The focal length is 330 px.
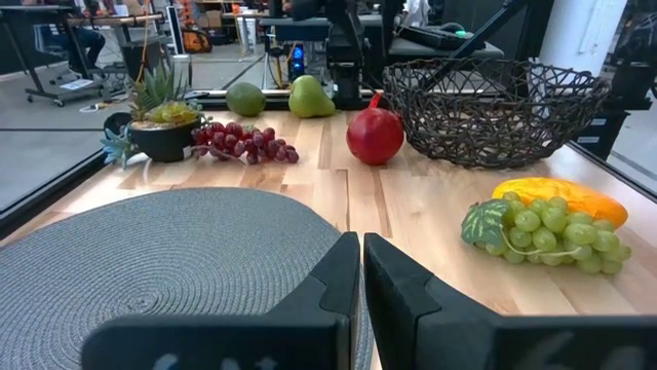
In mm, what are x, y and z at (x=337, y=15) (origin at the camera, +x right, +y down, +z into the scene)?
(11, -320, 614)

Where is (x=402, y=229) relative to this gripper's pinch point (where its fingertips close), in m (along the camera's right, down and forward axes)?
(0.059, 0.021, 0.213)

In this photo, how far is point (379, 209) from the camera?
352 millimetres

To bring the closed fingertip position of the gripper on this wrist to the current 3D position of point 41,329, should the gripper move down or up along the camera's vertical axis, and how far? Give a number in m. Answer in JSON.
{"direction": "down", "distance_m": 0.079}

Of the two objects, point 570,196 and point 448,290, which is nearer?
point 448,290

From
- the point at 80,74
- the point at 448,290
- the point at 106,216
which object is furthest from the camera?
the point at 80,74

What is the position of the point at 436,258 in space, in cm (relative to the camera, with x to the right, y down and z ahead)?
(9.3, 6.2, 29.2)

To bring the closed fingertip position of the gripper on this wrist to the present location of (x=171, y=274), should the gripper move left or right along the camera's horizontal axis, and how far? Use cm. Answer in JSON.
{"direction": "left", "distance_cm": 14.2}

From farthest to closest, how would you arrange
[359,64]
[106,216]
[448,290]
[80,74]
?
[80,74], [359,64], [106,216], [448,290]

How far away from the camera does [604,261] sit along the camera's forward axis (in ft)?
0.86

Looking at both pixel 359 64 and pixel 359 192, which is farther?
pixel 359 64

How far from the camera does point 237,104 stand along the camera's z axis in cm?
61.5

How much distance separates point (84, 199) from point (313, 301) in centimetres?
40.9

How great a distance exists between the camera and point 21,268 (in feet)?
0.90

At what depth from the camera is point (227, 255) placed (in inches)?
11.39

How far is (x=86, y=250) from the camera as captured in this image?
0.964 ft

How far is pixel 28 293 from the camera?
0.25m

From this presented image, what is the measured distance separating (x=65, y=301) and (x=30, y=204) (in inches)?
6.39

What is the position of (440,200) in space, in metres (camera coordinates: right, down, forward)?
(0.122, 0.014, 0.370)

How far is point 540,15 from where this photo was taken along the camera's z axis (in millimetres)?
626

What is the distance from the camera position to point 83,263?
28.1 cm

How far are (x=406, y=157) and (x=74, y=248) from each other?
38.4 centimetres

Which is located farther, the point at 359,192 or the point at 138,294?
the point at 359,192

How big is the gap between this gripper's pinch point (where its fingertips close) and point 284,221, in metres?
0.23

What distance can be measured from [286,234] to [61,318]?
6.98 inches

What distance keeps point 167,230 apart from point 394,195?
0.24 metres

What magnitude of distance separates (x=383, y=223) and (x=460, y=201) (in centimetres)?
10.0
